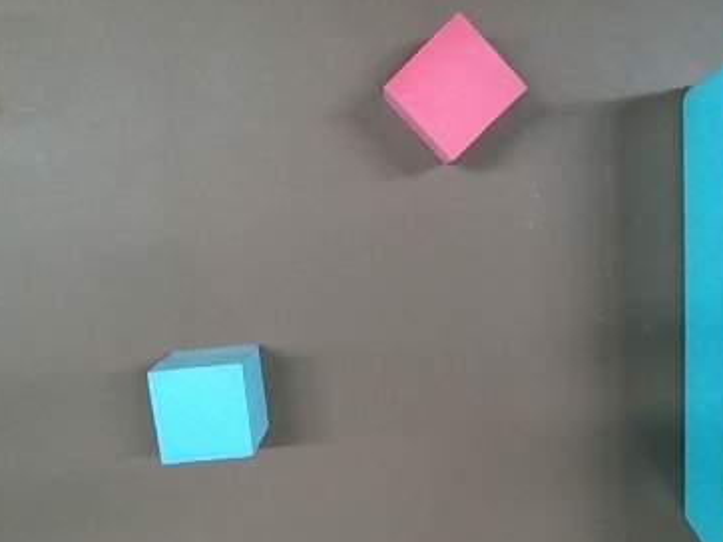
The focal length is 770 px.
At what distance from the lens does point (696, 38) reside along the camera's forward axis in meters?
0.495

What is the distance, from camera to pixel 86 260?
526 mm

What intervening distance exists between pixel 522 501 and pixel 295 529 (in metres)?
0.162

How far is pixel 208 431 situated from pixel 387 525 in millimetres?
156

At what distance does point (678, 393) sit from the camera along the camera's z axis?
521 mm

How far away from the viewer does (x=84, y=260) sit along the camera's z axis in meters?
0.526

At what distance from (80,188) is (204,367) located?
15.6 centimetres

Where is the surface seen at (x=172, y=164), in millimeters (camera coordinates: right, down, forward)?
(-125, -70, 517)

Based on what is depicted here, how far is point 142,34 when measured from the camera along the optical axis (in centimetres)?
50.8

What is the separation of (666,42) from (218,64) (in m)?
0.289

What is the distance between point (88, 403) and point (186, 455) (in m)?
0.107

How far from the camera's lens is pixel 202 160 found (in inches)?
20.31

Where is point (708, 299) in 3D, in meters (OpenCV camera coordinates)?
(0.210, 0.018, 0.462)

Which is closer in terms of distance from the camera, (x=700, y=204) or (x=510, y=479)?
(x=700, y=204)

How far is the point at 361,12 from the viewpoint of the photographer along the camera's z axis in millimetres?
502

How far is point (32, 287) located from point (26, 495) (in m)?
0.151

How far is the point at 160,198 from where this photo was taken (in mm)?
520

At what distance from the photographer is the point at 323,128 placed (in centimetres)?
51.1

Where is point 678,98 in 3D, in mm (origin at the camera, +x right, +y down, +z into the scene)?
(205, -111, 500)

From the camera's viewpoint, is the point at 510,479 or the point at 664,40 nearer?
the point at 664,40
